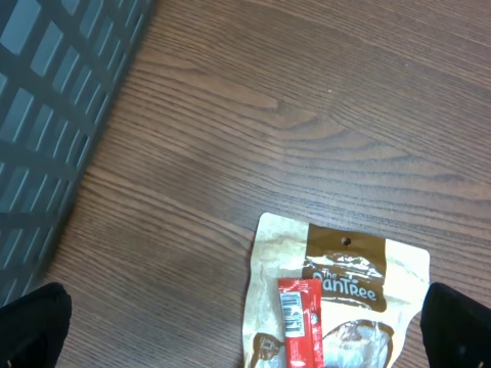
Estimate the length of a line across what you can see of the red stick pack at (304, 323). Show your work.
True span ≈ 2.8 cm
Opposite edges: (284, 324), (320, 323)
Span in the image = √((320 - 284)² + (324 - 323)²) = 36 px
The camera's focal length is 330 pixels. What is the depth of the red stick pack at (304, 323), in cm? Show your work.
Distance from the camera = focal length × true span / span in the image = 330 × 2.8 / 36 = 25.7 cm
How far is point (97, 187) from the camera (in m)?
0.296
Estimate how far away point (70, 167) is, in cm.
25.2
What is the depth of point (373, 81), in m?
0.317
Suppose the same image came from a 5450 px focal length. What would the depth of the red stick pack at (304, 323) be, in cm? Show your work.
Distance from the camera = focal length × true span / span in the image = 5450 × 2.8 / 36 = 423.9 cm
